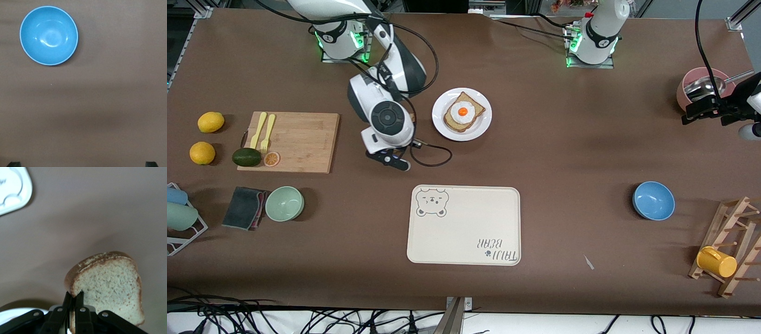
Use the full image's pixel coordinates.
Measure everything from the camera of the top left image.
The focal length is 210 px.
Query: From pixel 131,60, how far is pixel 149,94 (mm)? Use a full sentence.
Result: In the real scene, pixel 131,60 and pixel 149,94 are separated by 107 mm, point to point.
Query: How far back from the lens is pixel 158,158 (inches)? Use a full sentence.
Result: The camera sees pixel 158,158 at a depth of 24 in.
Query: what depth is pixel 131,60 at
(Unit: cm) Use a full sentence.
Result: In camera coordinates, pixel 131,60 has a depth of 55 cm.
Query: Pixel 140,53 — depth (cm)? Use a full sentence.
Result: Relative to the camera, pixel 140,53 sits at a depth of 55 cm.
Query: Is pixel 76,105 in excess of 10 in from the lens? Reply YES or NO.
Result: YES
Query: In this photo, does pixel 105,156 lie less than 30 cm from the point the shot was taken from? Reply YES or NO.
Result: NO
